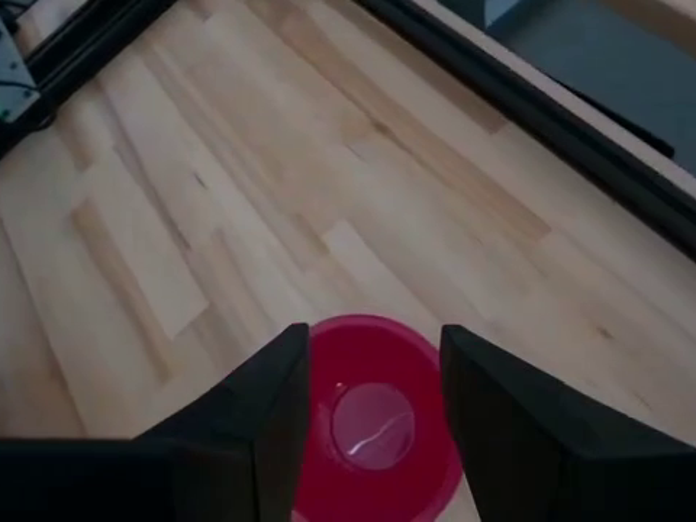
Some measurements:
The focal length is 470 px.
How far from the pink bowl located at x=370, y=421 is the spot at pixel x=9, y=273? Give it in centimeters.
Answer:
About 37.4 cm
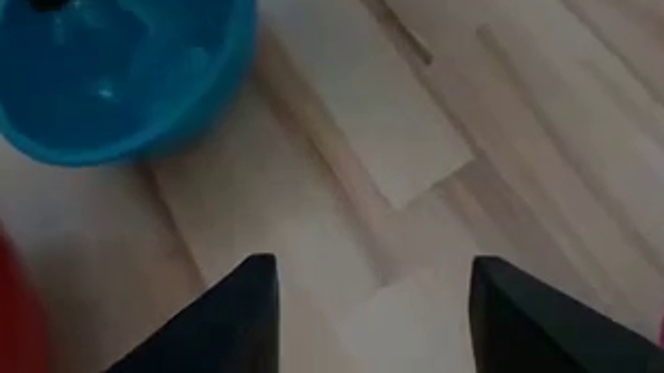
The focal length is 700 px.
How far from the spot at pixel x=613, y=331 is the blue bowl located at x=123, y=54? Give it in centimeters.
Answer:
About 32.6 cm
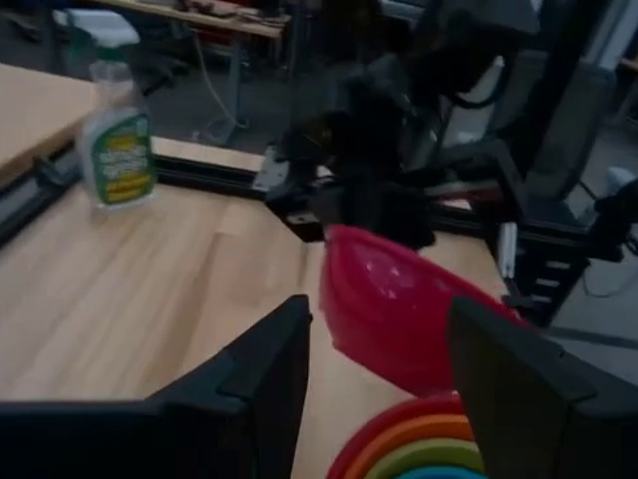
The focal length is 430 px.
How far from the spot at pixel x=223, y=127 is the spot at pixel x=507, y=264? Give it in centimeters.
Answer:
About 293.6 cm
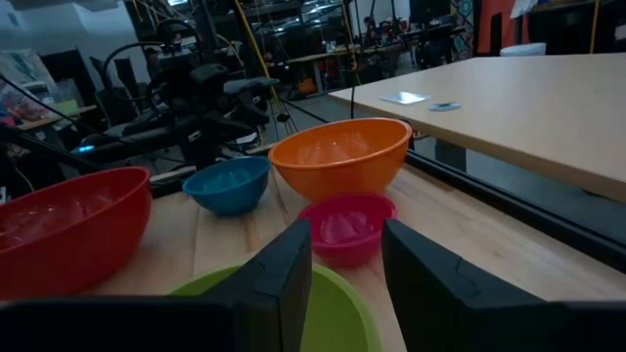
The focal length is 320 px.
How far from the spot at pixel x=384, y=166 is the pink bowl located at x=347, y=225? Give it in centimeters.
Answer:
About 9.1 cm
